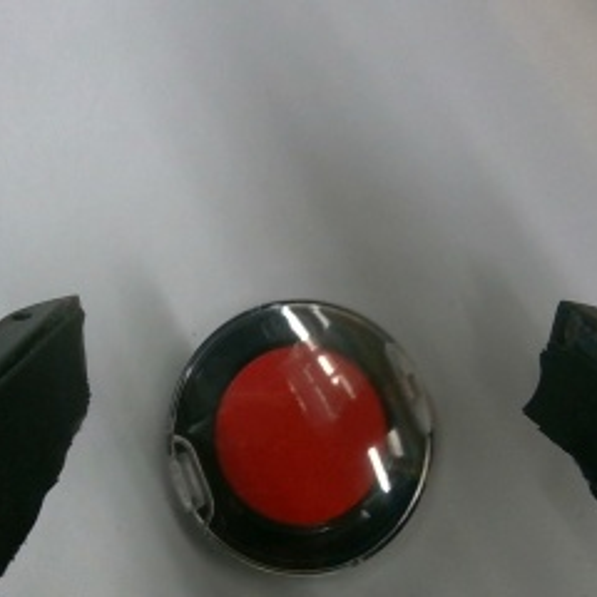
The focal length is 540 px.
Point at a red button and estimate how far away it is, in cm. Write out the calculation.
Position in the image: (302, 434)
Opposite edges: (270, 519), (326, 352)
Size in the image = √((326 - 270)² + (519 - 352)²) = 176 px
Actual size ≈ 4.0 cm
Depth = focal length · actual size / size in the image = 540 · 4.0 / 176 = 12.3 cm
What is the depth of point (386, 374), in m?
0.130
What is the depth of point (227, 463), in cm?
12.3
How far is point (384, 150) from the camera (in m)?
0.151
